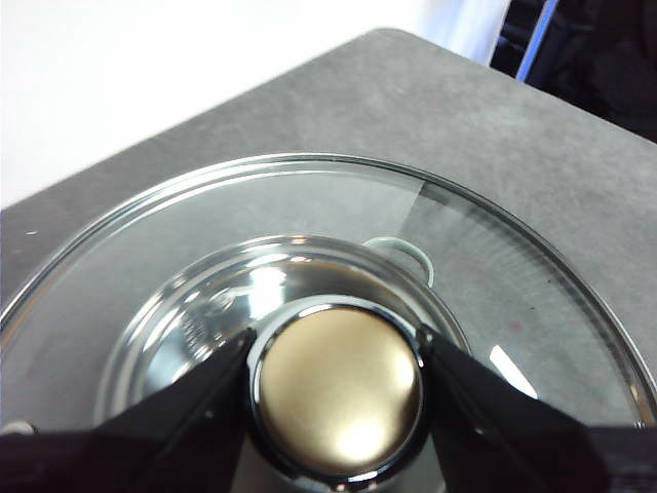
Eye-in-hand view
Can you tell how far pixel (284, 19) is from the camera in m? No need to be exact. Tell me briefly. Pixel (284, 19) has a depth from the camera of 0.74 m.
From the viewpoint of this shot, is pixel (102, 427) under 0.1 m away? Yes.
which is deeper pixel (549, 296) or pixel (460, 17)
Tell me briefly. Looking at pixel (549, 296) and pixel (460, 17), the one further back is pixel (460, 17).
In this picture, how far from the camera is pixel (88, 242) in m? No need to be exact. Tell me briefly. Along the camera's viewing axis, pixel (88, 242) is 0.18 m out.
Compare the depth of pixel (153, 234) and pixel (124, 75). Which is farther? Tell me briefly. Ranking pixel (153, 234) and pixel (124, 75) by depth, the farther comes out as pixel (124, 75).
